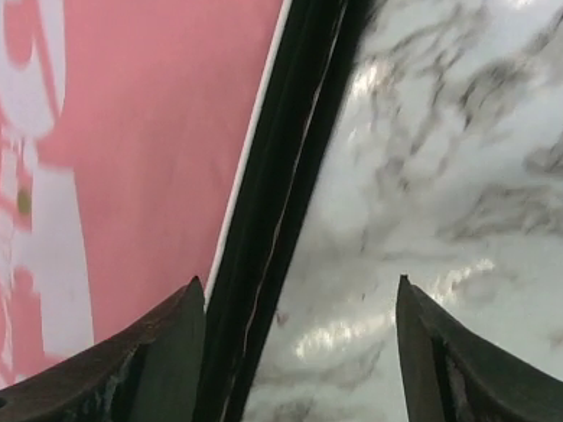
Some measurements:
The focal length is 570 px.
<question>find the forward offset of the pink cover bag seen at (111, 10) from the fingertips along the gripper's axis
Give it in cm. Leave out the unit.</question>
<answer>11.2</answer>
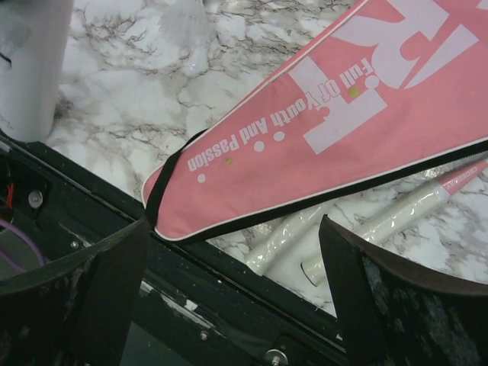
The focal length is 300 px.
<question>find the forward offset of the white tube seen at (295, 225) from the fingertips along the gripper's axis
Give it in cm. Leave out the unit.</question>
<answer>9.6</answer>
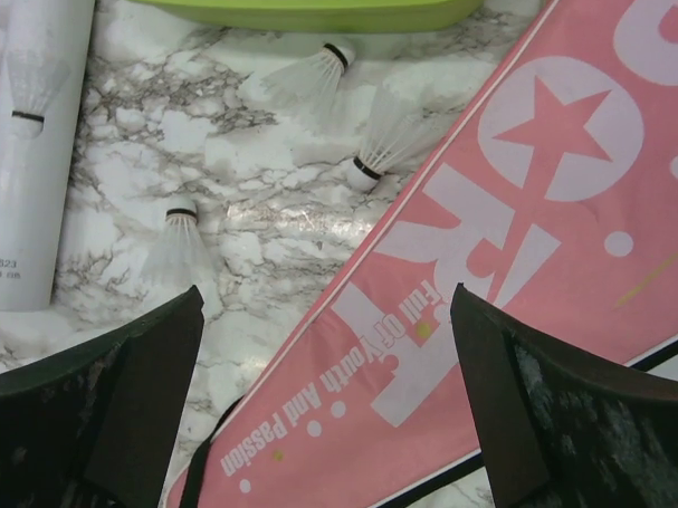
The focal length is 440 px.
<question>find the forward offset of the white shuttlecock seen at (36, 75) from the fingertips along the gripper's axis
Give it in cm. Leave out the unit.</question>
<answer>30.5</answer>
